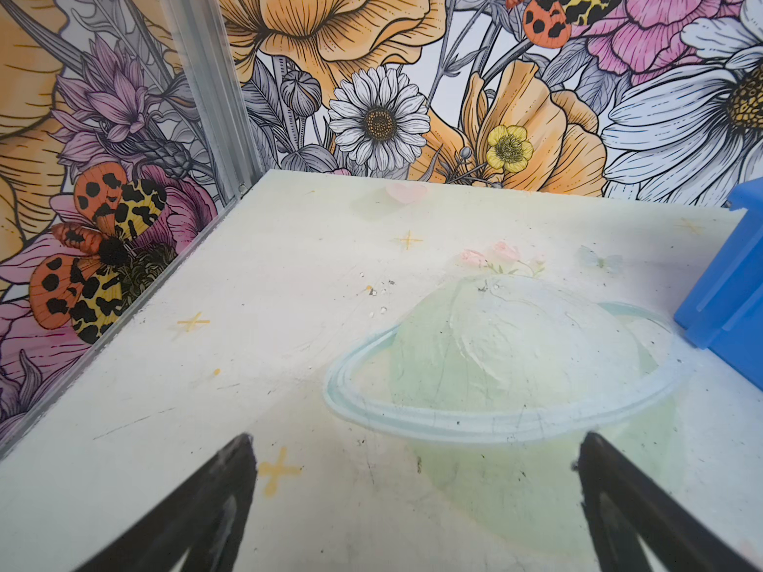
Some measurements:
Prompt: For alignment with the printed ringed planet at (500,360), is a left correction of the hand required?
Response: No.

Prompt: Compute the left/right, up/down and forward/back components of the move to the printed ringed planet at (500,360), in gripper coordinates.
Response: Right by 59 mm / down by 75 mm / forward by 125 mm.

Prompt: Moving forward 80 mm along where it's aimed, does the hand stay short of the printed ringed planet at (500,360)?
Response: Yes.

